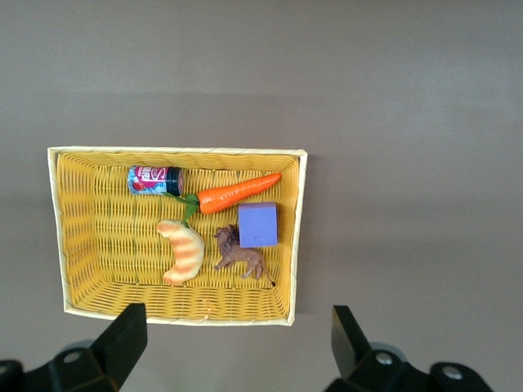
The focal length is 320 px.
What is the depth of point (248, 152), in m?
0.473
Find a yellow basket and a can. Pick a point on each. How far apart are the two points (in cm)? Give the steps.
Yellow basket: pixel (115, 257), depth ≈ 57.3 cm
Can: pixel (145, 180), depth ≈ 49.5 cm
Offset across the image ≈ 16.1 cm
Depth offset = 57.3 − 49.5 = 7.8 cm
Total distance = √(offset across the image² + depth offset²) = √(16.1² + 7.8²) = 17.9 cm
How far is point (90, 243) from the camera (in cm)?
56.0
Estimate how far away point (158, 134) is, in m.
0.534
